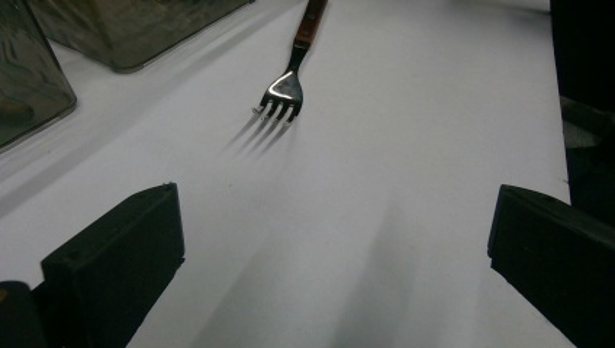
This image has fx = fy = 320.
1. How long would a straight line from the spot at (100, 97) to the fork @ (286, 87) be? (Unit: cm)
10.5 centimeters
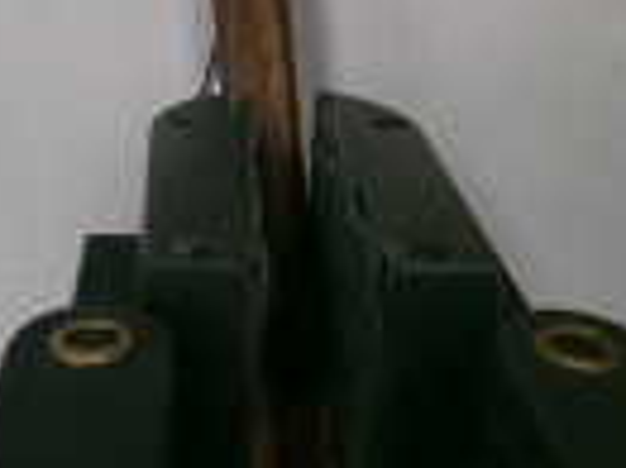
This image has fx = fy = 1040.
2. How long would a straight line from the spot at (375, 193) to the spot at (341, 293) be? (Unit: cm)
0.9 centimeters
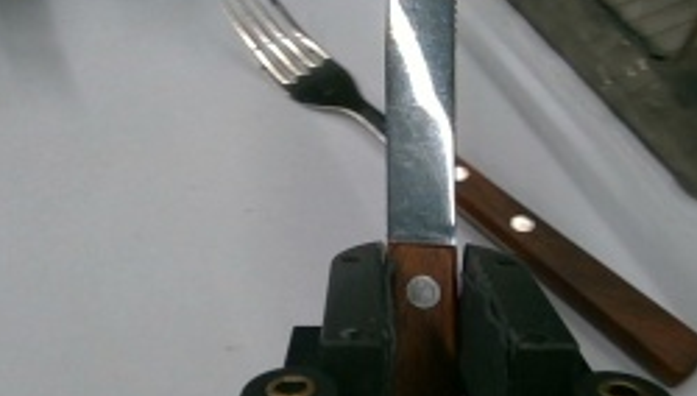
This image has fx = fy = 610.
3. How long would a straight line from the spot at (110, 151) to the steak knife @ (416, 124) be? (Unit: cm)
15.2 centimeters
